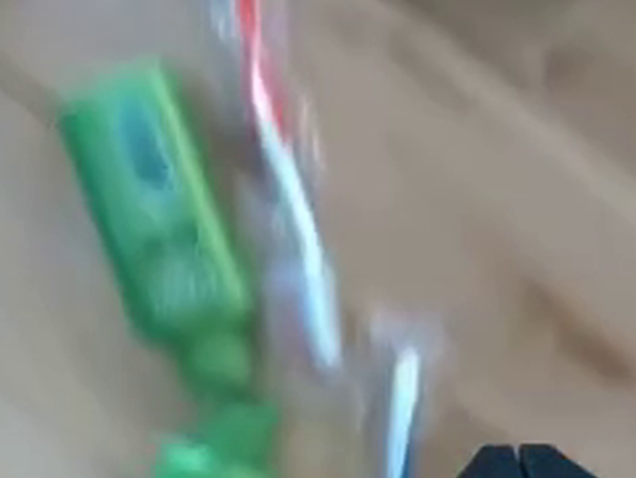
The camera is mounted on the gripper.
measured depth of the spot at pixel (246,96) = 11 in.
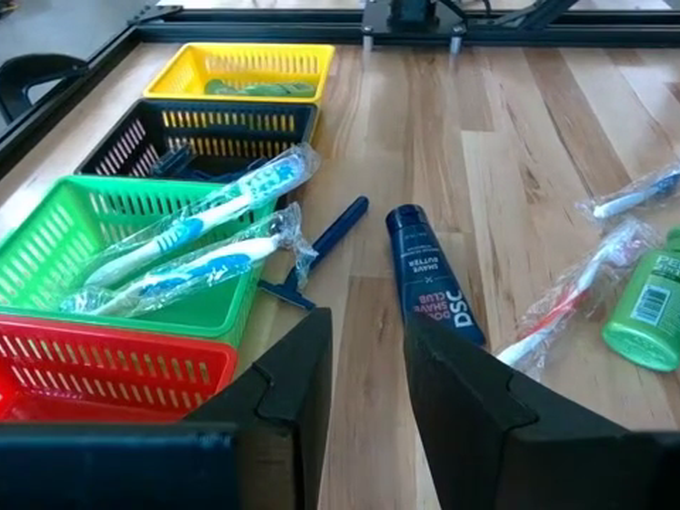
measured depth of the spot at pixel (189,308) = 11 in.
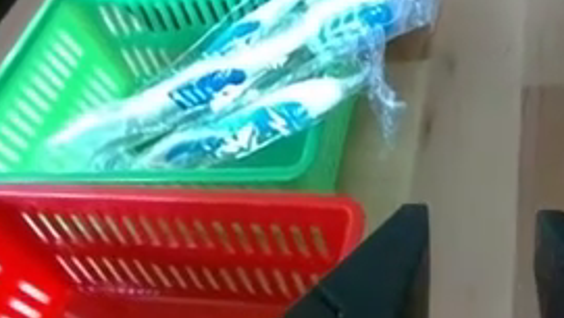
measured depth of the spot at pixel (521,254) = 9 in.
